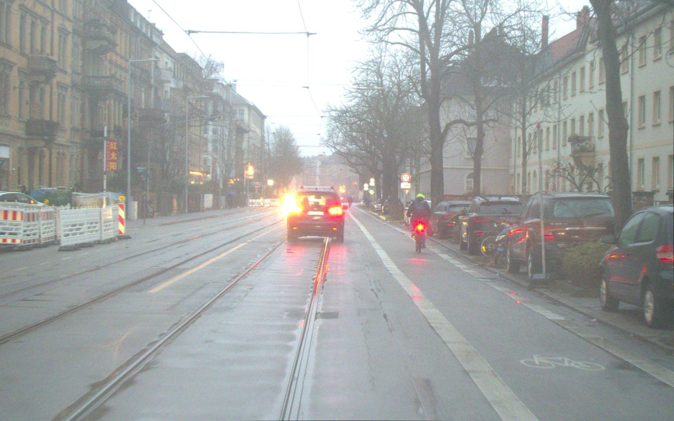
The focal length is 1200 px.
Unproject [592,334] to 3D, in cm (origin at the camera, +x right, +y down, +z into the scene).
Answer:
(321, 159, 1499)

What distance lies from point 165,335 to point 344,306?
4.14 meters

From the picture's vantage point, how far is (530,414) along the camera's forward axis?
8.88m

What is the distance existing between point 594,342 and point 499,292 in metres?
7.09

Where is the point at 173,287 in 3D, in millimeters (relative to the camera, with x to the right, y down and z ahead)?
(-2614, 1305, 19492)

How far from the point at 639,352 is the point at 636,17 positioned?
1170 cm

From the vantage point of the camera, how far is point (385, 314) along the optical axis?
615 inches

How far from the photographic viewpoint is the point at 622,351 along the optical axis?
13.2 m

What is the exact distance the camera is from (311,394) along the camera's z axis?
9461 millimetres

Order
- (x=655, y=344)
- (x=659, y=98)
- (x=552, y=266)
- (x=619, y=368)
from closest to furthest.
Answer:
(x=619, y=368) → (x=655, y=344) → (x=552, y=266) → (x=659, y=98)

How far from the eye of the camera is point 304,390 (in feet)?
31.0

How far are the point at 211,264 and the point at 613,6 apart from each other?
10133mm

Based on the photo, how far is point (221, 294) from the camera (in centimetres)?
1802

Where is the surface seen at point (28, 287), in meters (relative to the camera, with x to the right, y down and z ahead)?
(-7.87, 2.09, 30.91)

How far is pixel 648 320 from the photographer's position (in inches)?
572

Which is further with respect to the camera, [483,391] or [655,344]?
[655,344]

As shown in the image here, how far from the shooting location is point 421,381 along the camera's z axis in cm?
1024

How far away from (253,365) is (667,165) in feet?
156

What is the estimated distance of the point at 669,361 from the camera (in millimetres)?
12519

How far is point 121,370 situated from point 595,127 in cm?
6354

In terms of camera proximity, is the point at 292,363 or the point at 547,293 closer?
the point at 292,363

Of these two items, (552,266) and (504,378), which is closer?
(504,378)

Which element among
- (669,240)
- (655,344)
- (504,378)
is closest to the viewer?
(504,378)
